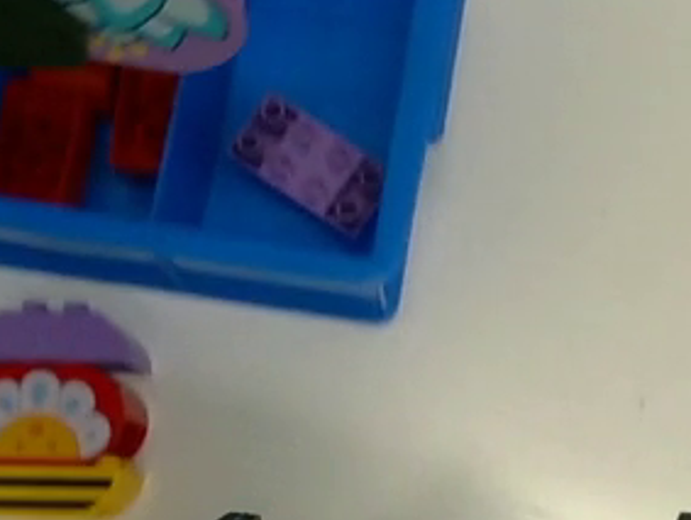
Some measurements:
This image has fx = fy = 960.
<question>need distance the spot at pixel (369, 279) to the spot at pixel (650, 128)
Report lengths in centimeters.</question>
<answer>around 16.9 centimeters</answer>
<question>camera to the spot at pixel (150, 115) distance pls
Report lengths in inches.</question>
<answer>around 16.0 inches</answer>
